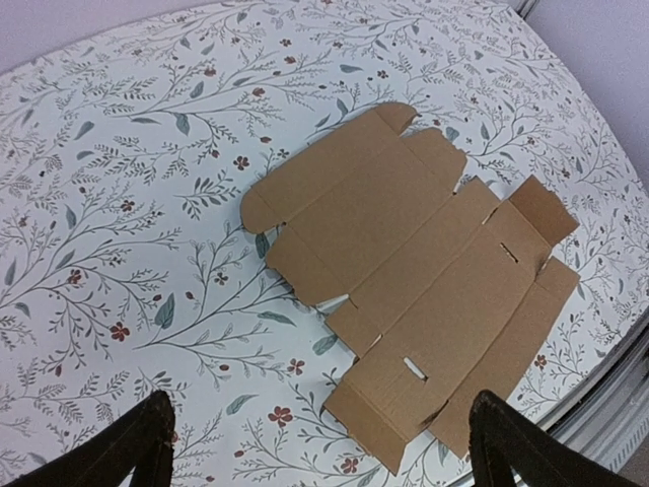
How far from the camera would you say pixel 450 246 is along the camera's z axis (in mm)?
350

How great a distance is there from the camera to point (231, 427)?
259 mm

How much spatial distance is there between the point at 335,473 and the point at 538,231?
352 mm

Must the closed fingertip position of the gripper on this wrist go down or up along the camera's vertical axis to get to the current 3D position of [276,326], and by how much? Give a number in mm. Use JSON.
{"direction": "down", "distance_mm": 25}

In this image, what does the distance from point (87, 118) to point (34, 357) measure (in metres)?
0.284

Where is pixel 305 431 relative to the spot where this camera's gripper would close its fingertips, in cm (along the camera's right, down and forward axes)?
(-1.4, 11.4, 17.5)

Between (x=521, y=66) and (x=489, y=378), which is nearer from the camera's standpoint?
(x=489, y=378)

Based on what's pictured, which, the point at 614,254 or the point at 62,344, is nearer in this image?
the point at 62,344

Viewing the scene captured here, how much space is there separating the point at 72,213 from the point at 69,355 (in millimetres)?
147

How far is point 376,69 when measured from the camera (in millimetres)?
434

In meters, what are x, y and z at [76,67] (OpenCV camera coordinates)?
(-0.353, -0.247, 0.371)

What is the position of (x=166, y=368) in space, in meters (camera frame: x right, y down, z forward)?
(-0.135, 0.114, 0.268)

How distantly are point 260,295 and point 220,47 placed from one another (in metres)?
0.341

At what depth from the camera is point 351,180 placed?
35.7cm

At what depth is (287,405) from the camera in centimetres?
27.4

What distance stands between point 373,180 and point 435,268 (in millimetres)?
113

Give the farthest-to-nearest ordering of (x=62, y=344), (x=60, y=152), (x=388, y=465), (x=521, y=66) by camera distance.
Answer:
(x=521, y=66) > (x=60, y=152) > (x=62, y=344) > (x=388, y=465)

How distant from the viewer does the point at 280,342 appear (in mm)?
293

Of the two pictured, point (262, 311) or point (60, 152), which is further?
point (60, 152)

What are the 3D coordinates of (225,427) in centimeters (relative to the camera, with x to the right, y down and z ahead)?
(-8.2, 16.2, 25.9)

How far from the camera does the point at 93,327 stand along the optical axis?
0.268 meters

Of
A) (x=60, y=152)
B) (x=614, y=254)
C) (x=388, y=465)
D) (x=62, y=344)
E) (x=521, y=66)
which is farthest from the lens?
(x=521, y=66)

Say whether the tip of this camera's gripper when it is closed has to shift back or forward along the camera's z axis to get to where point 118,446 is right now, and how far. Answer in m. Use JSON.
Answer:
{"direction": "back", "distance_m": 0.031}

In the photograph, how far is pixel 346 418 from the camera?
0.803 feet

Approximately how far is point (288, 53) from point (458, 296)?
37.2 cm

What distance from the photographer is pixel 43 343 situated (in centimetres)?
25.1

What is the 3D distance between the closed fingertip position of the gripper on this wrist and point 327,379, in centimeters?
20.7
